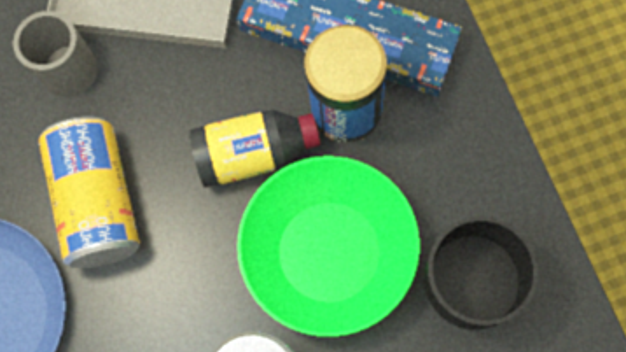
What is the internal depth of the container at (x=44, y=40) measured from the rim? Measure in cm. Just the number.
6.8
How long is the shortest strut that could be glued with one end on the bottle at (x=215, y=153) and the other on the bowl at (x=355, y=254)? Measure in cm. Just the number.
0.8
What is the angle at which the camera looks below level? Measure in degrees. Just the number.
75
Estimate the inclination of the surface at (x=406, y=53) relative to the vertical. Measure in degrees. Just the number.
90
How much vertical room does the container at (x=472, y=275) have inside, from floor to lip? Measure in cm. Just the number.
6.2
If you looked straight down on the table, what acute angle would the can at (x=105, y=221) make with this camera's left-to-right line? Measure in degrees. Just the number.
74
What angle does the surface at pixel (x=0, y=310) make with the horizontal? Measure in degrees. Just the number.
0
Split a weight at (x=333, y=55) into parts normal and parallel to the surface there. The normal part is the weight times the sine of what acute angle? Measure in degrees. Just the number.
90
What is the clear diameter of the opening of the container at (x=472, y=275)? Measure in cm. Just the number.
8.2
